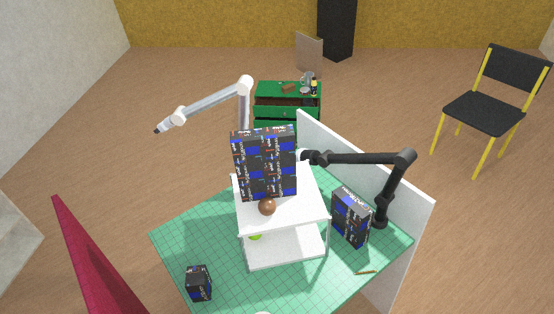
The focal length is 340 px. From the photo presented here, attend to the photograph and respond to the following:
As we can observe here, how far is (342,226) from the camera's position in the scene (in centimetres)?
138.2

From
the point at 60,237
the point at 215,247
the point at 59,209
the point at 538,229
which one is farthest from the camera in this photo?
the point at 60,237

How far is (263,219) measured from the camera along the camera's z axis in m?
1.192

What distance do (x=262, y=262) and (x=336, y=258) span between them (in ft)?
0.967

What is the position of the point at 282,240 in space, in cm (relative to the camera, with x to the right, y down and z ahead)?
(2.3, 34.6, 140.0)

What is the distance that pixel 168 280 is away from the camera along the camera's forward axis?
7.103 ft

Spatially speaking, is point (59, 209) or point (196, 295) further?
point (196, 295)

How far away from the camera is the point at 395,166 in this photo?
1.185m

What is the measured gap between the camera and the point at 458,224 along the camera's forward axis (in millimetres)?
2336

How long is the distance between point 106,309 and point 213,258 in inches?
19.31

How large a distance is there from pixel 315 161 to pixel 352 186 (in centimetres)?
24.2

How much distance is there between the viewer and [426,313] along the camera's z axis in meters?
1.924

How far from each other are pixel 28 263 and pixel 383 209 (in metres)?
2.405

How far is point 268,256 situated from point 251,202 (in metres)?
0.257

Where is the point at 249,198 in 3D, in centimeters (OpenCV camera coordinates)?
(-10.0, 15.3, 124.3)

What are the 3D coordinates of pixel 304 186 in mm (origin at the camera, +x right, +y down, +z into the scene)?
(104, 112, 1295)

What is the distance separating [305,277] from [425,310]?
1.068 meters

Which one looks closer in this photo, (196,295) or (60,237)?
(196,295)

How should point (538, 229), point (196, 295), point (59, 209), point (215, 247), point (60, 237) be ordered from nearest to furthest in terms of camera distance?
1. point (59, 209)
2. point (196, 295)
3. point (215, 247)
4. point (538, 229)
5. point (60, 237)

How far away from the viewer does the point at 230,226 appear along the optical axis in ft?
4.885

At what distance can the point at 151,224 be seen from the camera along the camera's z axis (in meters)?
2.498

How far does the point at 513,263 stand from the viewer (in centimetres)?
210.9
